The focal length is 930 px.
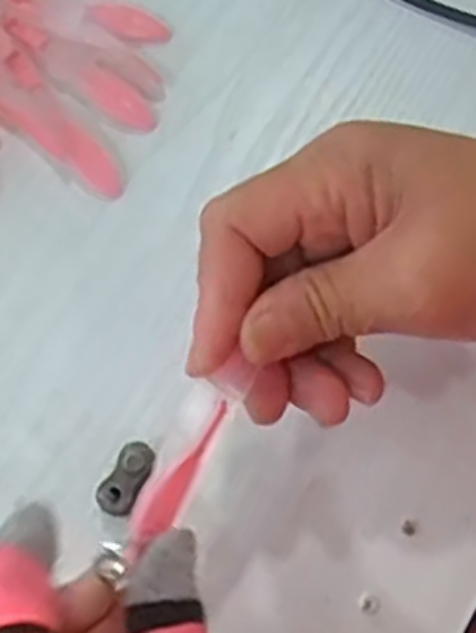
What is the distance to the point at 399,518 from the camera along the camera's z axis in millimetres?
304

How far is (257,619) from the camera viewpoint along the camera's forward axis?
29.7 centimetres

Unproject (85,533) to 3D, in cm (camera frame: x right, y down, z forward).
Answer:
(-4.8, 6.8, 30.9)

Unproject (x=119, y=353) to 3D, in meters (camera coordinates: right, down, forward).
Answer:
(-0.040, 0.012, 0.327)

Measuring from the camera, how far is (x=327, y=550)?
30.2 cm

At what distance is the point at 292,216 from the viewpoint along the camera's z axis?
244 millimetres

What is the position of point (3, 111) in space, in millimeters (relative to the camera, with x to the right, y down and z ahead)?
(-89, -79, 357)

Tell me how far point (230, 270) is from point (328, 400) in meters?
0.046

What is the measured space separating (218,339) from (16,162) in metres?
0.150

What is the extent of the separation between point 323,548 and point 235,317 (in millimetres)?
94

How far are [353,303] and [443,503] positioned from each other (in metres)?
0.097

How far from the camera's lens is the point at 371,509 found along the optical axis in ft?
1.000

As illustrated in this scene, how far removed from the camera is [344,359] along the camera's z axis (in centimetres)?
26.6

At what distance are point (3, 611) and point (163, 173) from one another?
18.2 centimetres

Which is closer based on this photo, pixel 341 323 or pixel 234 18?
pixel 341 323

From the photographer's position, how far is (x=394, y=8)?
362 mm

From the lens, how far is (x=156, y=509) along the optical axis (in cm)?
25.1

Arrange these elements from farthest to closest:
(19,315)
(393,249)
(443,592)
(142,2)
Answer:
(142,2) → (19,315) → (443,592) → (393,249)

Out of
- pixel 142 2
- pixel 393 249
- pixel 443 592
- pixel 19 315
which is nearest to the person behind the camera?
pixel 393 249

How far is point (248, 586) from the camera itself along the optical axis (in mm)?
300

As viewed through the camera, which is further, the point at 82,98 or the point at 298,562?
the point at 82,98

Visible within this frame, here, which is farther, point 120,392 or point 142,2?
point 142,2

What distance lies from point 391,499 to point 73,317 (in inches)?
4.96
